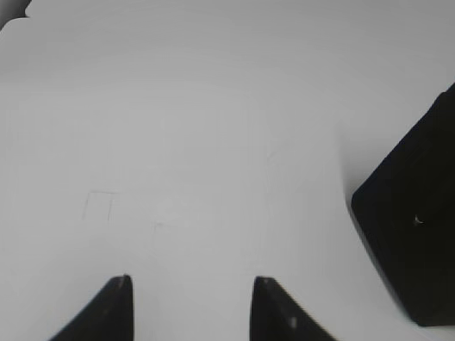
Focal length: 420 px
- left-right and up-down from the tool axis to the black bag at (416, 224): right by 16 cm, down by 6 cm
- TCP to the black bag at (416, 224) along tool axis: 18 cm
